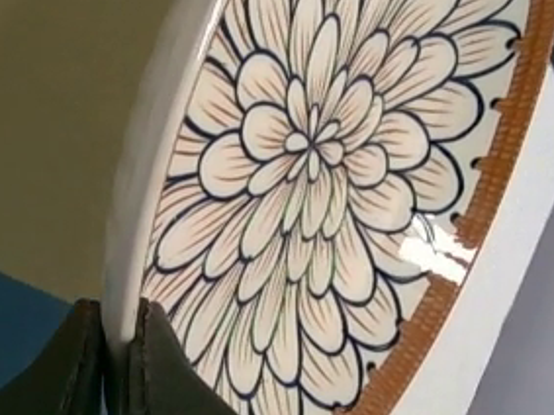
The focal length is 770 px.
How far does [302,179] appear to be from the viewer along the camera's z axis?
0.22 meters

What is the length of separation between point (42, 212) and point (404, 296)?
128 mm

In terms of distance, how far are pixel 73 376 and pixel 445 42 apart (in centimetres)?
19.1

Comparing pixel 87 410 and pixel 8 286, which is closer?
pixel 87 410

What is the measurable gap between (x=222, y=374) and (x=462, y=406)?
1.377 ft

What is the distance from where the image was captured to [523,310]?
0.64 meters

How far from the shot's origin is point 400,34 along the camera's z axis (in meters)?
0.24

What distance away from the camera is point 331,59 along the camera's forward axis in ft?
0.69

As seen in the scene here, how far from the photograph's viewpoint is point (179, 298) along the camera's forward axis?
0.609 ft

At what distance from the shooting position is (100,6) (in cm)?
25.3

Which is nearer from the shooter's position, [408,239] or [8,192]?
[8,192]

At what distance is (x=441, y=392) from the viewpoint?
550 millimetres

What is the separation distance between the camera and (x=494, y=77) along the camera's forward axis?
10.68 inches

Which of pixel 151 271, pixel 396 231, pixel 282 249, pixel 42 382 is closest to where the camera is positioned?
pixel 42 382

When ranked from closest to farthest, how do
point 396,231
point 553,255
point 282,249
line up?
point 282,249 → point 396,231 → point 553,255

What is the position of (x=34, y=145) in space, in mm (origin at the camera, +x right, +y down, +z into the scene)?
(-80, -20, 245)

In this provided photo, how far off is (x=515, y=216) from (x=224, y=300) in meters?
0.42

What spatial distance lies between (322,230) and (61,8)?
10.9cm

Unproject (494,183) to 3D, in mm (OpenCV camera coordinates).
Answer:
(75, -8, 286)

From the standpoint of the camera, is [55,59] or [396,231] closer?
[55,59]

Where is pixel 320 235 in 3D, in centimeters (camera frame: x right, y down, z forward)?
(1.2, 0.9, 23.8)

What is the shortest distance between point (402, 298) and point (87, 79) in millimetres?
132

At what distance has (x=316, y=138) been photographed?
0.715ft
